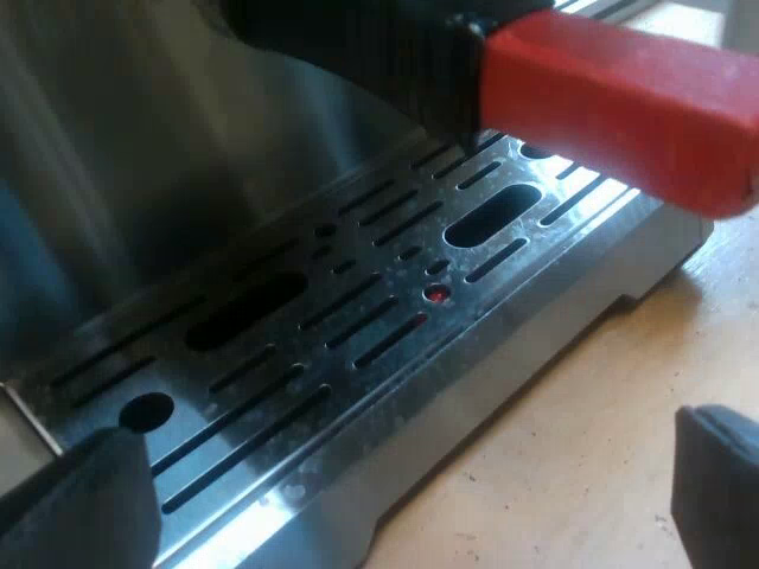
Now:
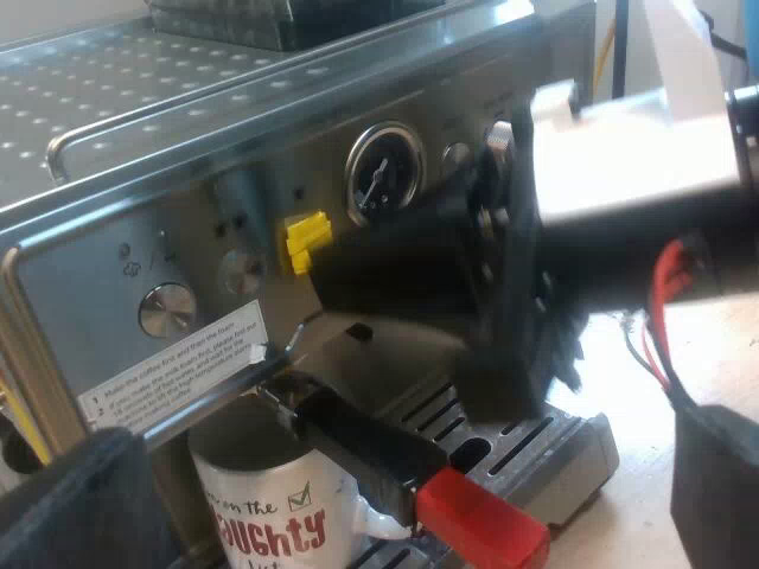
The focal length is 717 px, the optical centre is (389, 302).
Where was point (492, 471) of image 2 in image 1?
[545, 221]
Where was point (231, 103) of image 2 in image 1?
out of view
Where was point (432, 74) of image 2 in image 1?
out of view
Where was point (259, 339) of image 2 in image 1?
out of view
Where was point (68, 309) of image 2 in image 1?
out of view
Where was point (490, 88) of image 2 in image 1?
out of view
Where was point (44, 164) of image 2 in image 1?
out of view
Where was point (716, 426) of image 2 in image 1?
on the gripper
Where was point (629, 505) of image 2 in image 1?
[724, 284]
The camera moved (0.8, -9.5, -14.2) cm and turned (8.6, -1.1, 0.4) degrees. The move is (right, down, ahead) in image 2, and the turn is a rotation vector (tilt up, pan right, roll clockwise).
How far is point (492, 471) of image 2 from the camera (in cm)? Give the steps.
Match in image 1: (545, 221)
Lens distortion: small
Without the rotation = (545, 221) rotated by (-8.6, 1.1, -0.4) degrees = (558, 328)
Disparity in y = 328 - 471 = -143 px
Pixels from centre = 328 - 302 = 26 px
Depth = (focal length * move down - pixels from centre * move ahead) / disparity = (717 * (-9.5) - 26 * (-14.2)) / (-143) = (-6811.5 - (-369.2)) / (-143) = -6442.3 / (-143) = 45.1 cm
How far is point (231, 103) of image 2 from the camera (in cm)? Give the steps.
Match in image 1: out of view, so can't triangulate
Estimated depth: about 25.3 cm
